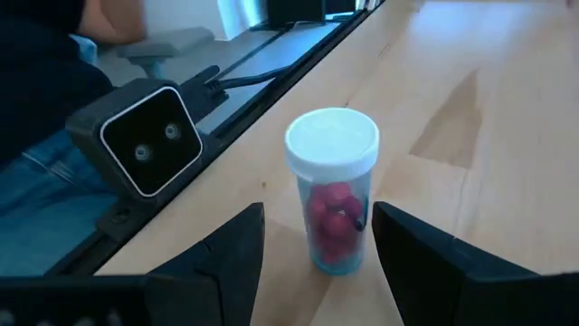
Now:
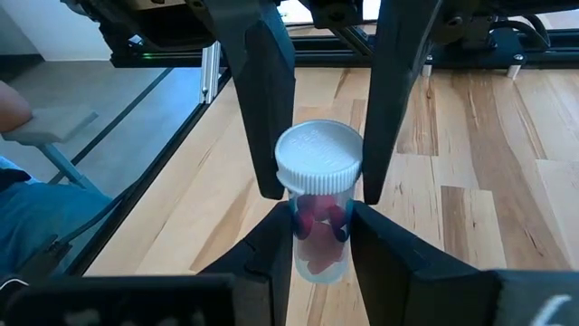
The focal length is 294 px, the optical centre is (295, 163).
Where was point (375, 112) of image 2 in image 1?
moved
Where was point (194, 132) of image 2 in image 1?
[360, 30]
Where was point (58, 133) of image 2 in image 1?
[176, 45]
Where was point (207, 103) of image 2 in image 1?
[369, 10]
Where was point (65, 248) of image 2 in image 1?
[222, 95]
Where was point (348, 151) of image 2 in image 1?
moved
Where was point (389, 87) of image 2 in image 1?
moved
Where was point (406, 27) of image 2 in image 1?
moved
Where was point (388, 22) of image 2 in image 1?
moved
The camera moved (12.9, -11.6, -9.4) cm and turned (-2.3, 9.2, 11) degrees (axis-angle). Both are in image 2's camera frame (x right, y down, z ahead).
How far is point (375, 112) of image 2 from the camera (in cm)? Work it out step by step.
Same point in image 1: it moved, so can't triangulate
Depth by eye ≈ 7.9 cm
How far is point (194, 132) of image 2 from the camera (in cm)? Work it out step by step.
Same point in image 1: (360, 30)
Lens distortion: small
Without the rotation = (360, 30) rotated by (2.3, -9.2, -11) degrees = (285, 12)
Parallax in y = 12 - 132 = -120 px
Pixels from centre = 12 - 163 = -151 px
Depth = (focal length × move down - pixels from centre × move ahead) / parallax = (294 × (-11.6) - (-151) × (-9.4)) / (-120) = (-3410.4 - 1419.4) / (-120) = -4829.8 / (-120) = 40.2 cm
